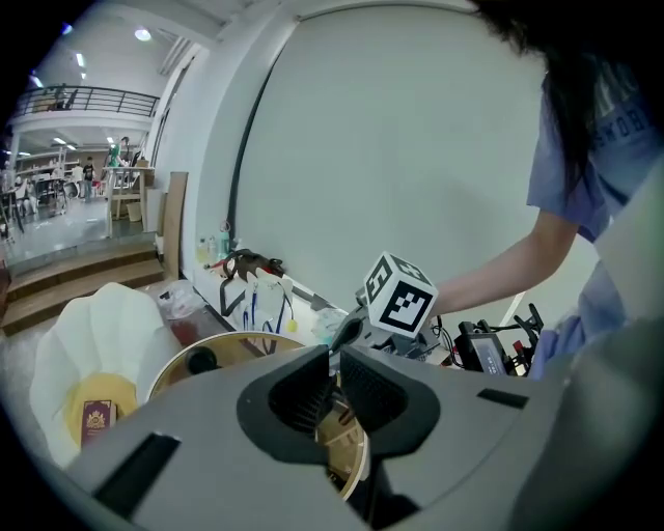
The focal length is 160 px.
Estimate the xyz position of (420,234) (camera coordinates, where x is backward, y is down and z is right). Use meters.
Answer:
(-0.551, -0.123, 0.329)

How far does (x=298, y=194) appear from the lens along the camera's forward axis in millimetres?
758

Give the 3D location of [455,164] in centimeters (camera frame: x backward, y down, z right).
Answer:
(-43.3, -38.1, 44.9)

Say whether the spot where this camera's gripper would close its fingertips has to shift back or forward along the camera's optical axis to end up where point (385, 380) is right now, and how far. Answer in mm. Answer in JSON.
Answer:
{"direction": "back", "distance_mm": 49}

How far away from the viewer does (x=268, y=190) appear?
2.774 feet

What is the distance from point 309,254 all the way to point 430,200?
597 millimetres

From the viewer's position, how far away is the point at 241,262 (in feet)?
2.993

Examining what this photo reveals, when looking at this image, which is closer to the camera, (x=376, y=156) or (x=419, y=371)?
(x=419, y=371)

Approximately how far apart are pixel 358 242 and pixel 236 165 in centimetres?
104.7

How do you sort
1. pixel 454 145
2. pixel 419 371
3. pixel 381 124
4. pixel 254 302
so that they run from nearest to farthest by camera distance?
1. pixel 419 371
2. pixel 454 145
3. pixel 381 124
4. pixel 254 302

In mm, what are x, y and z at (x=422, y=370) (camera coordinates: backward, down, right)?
(-63, 51, 43)

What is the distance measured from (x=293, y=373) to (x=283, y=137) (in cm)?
106.4

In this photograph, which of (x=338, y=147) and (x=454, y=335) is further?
(x=338, y=147)

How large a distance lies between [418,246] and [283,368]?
0.620 meters

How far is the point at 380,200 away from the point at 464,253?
0.386m

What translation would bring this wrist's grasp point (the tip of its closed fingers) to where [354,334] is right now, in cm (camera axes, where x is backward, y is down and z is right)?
(-14.7, 6.3, 2.6)

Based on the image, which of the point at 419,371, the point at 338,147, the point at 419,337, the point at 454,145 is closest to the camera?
the point at 419,371

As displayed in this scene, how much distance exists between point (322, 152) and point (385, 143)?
29.8 centimetres

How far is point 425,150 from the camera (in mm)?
468

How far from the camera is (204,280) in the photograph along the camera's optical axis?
913 mm

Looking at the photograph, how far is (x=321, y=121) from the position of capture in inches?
24.14

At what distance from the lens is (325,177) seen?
0.674 meters

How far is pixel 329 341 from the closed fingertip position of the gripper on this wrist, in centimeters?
62.3

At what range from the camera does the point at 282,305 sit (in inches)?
26.71

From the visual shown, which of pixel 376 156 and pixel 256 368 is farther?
pixel 376 156

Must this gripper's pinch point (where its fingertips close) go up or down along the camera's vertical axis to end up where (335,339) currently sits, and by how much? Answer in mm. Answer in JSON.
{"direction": "down", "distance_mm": 71}

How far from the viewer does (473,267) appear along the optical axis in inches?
18.93
